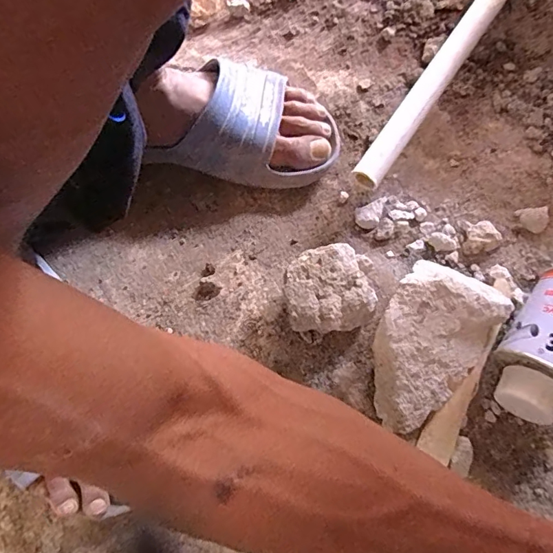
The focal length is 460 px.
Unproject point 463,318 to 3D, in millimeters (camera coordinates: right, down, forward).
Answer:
(139, 32, 343)

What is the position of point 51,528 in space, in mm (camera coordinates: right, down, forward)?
(-165, 185, 336)

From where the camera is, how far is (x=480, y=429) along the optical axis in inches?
14.18

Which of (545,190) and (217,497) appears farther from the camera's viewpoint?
(545,190)

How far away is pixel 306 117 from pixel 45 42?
0.342m

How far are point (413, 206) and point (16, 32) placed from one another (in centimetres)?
37.2

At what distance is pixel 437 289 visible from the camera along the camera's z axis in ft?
1.110

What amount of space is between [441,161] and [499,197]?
0.210 ft

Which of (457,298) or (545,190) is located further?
(545,190)

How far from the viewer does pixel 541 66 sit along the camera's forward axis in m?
0.477

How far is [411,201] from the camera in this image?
0.438 meters

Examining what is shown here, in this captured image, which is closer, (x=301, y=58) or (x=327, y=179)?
(x=327, y=179)

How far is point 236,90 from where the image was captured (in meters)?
0.418

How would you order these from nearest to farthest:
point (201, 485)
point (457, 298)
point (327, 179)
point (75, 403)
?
point (75, 403), point (201, 485), point (457, 298), point (327, 179)

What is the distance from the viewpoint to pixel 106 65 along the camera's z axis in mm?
127

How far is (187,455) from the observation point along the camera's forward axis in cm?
17.6

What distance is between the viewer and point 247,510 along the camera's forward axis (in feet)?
0.593

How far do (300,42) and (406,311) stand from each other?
1.125 ft

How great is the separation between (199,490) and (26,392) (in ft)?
0.262

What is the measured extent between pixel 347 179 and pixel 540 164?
188mm

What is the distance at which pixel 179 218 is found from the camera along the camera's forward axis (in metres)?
0.440

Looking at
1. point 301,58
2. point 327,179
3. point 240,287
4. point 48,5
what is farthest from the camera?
point 301,58

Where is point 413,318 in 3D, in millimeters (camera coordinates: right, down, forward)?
(101, 31, 339)
